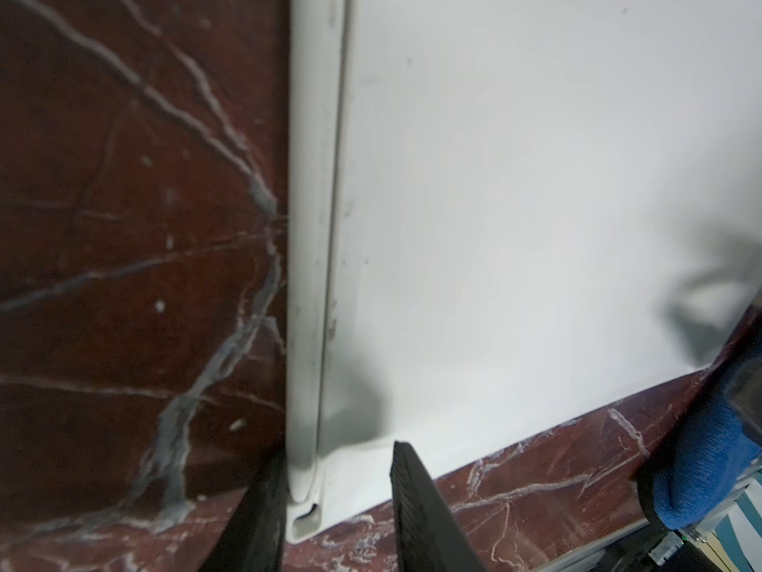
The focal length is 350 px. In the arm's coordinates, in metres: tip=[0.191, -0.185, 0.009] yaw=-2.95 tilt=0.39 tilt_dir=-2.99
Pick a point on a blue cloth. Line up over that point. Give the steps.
Blue cloth: at (716, 452)
Spot straight below the gripper: (332, 441)
Offset right in the image ≈ 0.246 m
Offset up in the image ≈ -0.109 m
Image right, in the arm's axes = (cos(yaw), sin(yaw)) = (cos(-2.95), sin(-2.95)) = (-0.982, -0.190)
Image up, in the arm's axes = (-sin(yaw), cos(yaw)) = (0.190, -0.982)
Move = offset right × image right + offset up × image up = 0.246 × (-0.982, -0.190) + (-0.109) × (0.190, -0.982) = (-0.262, 0.060) m
Goal = tip + move = (0.191, -0.185) + (-0.262, 0.060) = (-0.071, -0.125) m
Distance to move = √((-0.262)² + 0.060²) = 0.269 m
Lined up already (within 0.02 m)? 0.269 ≥ 0.02, so no
